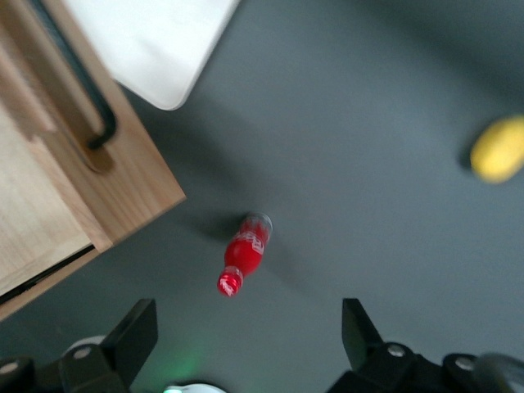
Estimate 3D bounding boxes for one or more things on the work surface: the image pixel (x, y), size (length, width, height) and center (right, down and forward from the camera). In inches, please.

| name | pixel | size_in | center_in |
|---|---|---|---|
| red soda bottle | [243, 255] | [1.9, 1.5, 7.5] | [-0.8, 2.8, 18.3] |

